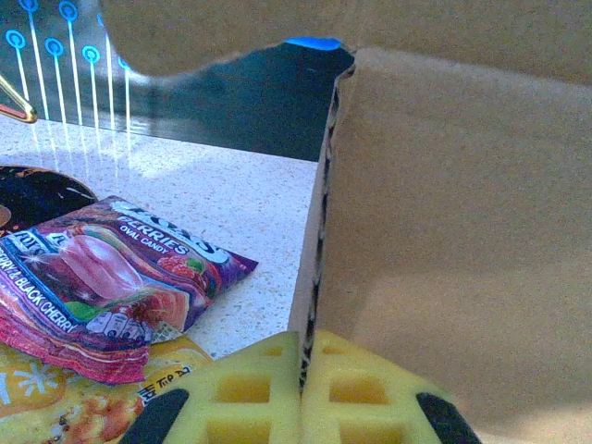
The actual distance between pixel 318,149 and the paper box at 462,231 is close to sixteen inches.
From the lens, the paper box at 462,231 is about four inches away.
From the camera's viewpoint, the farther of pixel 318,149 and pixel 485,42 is pixel 318,149.
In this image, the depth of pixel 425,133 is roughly three inches.
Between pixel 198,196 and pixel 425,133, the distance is thirteen inches.
